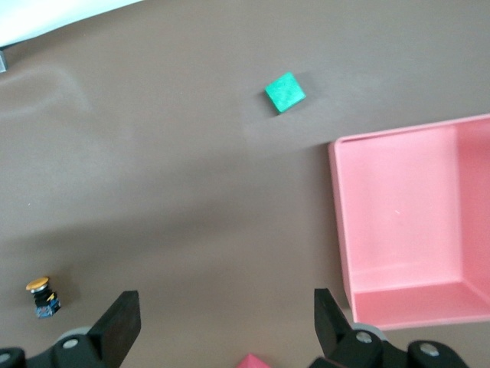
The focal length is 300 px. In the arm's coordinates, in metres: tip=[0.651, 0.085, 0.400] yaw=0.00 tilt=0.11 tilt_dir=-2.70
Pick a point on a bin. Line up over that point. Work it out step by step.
Bin: at (341, 222)
Spot straight below the gripper: (259, 182)
Error right in the picture ≈ 0.140 m
Error up in the picture ≈ -0.058 m
Picture right, in the arm's axes = (cos(yaw), sin(yaw)) = (cos(0.00), sin(0.00)) = (1.000, 0.000)
Picture up, in the arm's axes = (-sin(yaw), cos(yaw)) = (0.000, 1.000)
Move = error right * picture right + error up * picture up = 0.140 * (1.000, 0.000) + (-0.058) * (0.000, 1.000) = (0.140, -0.058) m
Target = tip + move = (0.651, 0.085) + (0.140, -0.058) = (0.791, 0.027) m
Length of the move = sqrt(0.140^2 + (-0.058)^2) = 0.152 m
Lined up before moving (within 0.02 m)? 0.152 >= 0.02, so no
